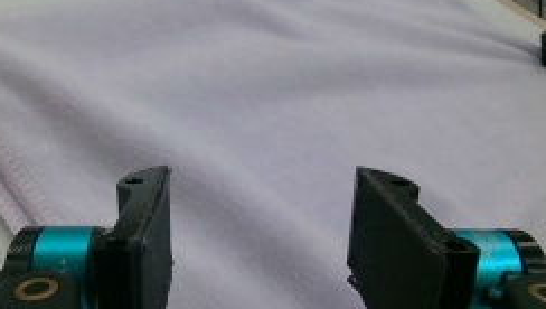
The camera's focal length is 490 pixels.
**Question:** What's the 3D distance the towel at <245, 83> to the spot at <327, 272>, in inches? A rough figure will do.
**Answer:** 4in

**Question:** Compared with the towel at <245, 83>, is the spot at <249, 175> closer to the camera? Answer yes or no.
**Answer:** yes

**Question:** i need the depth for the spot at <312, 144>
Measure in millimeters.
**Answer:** 217mm

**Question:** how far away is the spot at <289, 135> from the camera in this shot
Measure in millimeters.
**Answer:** 216mm

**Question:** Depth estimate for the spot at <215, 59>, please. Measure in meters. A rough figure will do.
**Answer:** 0.24m

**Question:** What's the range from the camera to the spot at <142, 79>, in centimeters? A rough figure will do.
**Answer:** 21cm

